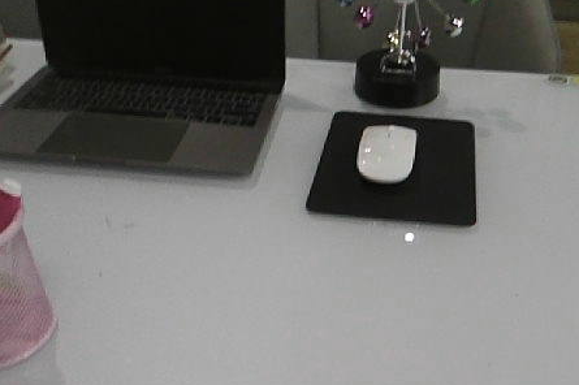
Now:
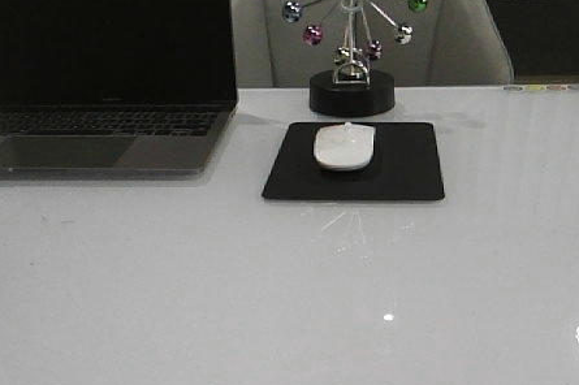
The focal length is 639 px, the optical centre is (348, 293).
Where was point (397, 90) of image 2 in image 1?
[442, 73]
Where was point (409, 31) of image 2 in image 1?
[460, 24]
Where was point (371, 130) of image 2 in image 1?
[413, 137]
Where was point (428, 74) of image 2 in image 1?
[475, 46]
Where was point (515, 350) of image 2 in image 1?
out of view
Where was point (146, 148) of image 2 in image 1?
[198, 140]
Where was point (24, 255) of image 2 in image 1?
[92, 262]
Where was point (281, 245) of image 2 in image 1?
[323, 268]
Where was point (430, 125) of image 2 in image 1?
[470, 126]
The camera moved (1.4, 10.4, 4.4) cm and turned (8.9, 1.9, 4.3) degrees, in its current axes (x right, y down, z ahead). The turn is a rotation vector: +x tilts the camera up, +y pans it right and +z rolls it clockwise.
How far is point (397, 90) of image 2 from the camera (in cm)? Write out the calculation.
Same point in image 1: (442, 73)
Lens distortion: small
Without the rotation = (442, 73) rotated by (-8.9, -1.9, -4.3) degrees = (405, 174)
Parallax in y = 174 - 90 = 84 px
Pixels from centre = 174 - 293 = -119 px
Depth = (focal length * move down - pixels from centre * move ahead) / parallax = (639 * 10.4 - (-119) * 4.4) / 84 = (6645.6 - (-523.6)) / 84 = 7169.2 / 84 = 85.3 cm
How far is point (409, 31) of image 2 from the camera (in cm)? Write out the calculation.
Same point in image 1: (460, 24)
Lens distortion: small
Without the rotation = (460, 24) rotated by (-8.9, -1.9, -4.3) degrees = (417, 129)
Parallax in y = 129 - 31 = 98 px
Pixels from centre = 129 - 293 = -164 px
Depth = (focal length * move down - pixels from centre * move ahead) / parallax = (639 * 10.4 - (-164) * 4.4) / 98 = (6645.6 - (-721.6)) / 98 = 7367.2 / 98 = 75.2 cm
